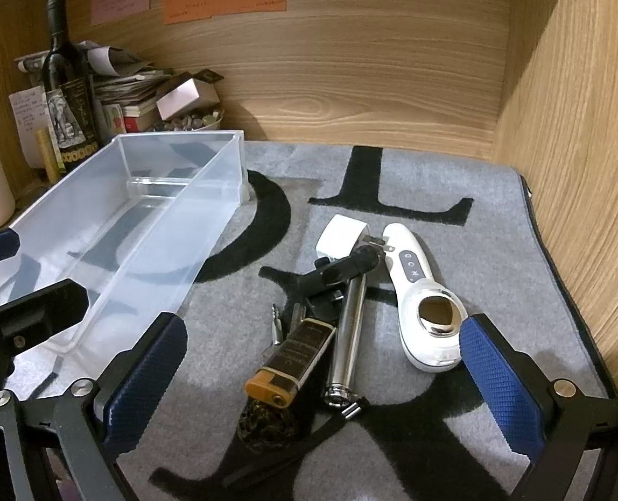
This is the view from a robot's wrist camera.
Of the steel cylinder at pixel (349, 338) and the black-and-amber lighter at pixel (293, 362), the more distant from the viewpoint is the steel cylinder.
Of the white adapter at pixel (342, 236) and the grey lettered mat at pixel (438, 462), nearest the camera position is the grey lettered mat.
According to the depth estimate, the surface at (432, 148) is 18.2 inches from the camera.
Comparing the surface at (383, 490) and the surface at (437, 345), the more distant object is the surface at (437, 345).
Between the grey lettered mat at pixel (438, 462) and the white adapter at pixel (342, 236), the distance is 6.7 inches.
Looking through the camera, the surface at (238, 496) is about 5.2 inches away.
